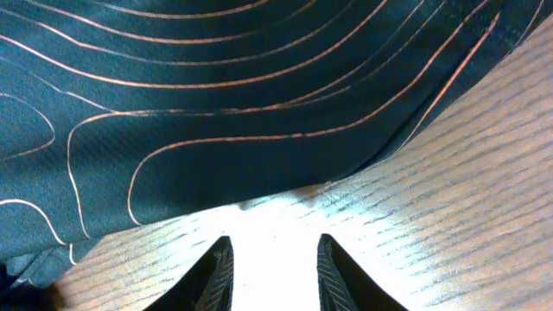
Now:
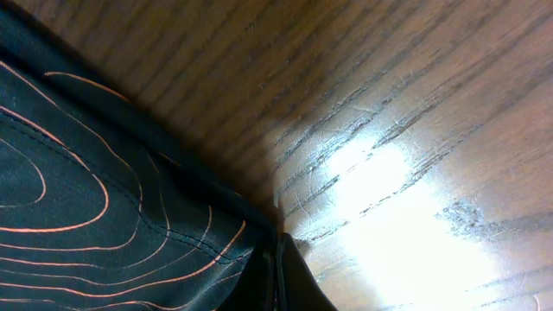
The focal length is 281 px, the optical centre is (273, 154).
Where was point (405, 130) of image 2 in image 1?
[443, 302]
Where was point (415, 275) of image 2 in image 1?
out of view
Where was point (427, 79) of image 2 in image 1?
[464, 276]
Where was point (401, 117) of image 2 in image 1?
[443, 293]
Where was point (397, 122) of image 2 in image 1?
[440, 295]
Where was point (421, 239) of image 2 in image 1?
out of view
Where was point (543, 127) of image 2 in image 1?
out of view
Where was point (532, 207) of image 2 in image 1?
out of view
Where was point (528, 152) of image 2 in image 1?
out of view
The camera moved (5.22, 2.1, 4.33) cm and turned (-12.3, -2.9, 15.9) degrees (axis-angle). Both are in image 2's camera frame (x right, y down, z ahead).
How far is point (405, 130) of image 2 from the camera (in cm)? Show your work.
In image 1: (443, 302)
Lens distortion: small
Corrected for the turn = (443, 302) rotated by (12.3, 2.9, -15.9) degrees = (476, 186)
Parallax in x = 476 - 405 = 71 px
Pixels from centre = 476 - 273 = 203 px
Depth = (focal length × move right - pixels from centre × move ahead) / parallax = (281 × 5.22 - 203 × 4.33) / 71 = (1466.82 - 878.99) / 71 = 587.83 / 71 = 8.3 cm
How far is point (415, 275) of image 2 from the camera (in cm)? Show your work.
In image 1: out of view, so can't triangulate
Depth by eye ≈ 10.9 cm
